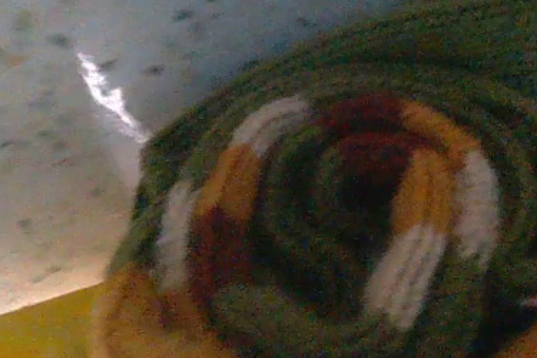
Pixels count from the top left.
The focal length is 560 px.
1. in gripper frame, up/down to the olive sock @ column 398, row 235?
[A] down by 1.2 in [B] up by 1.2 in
B
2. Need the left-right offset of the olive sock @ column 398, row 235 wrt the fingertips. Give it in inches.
right by 0.5 in
